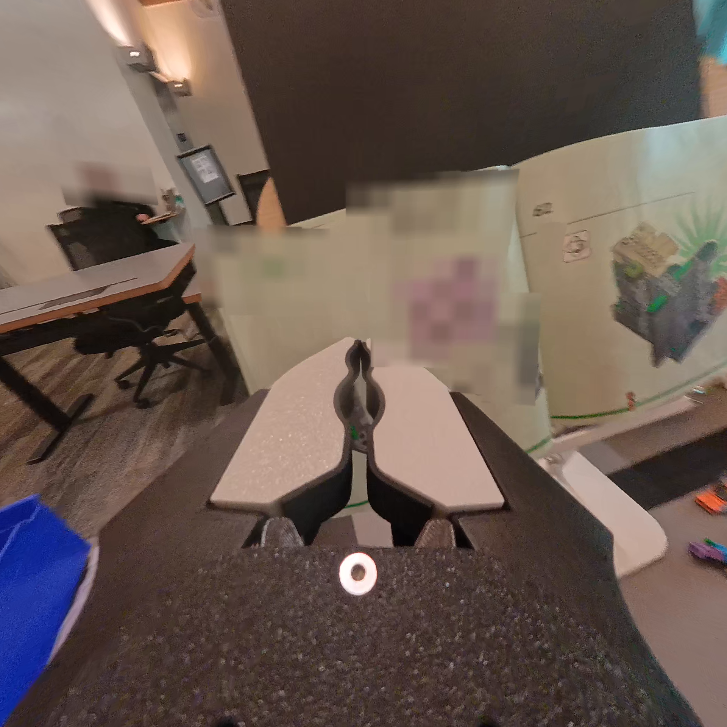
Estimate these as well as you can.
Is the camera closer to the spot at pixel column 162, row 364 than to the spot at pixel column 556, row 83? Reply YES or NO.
NO
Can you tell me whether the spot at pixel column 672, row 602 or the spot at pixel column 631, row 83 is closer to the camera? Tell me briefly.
The spot at pixel column 631, row 83 sits closer.
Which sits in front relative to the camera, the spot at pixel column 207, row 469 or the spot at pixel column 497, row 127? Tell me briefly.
That's the spot at pixel column 207, row 469.
